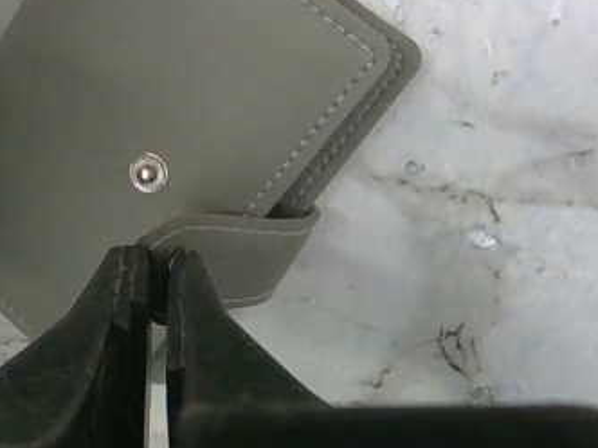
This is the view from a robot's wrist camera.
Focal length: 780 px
Query: depth from camera for the spot at pixel (175, 146)
Result: About 16.7 centimeters
Query: what depth is the spot at pixel (186, 186) at
Result: About 16.8 centimeters
Query: Distance of the spot at pixel (99, 204) from the lens?
Result: About 17.4 centimeters
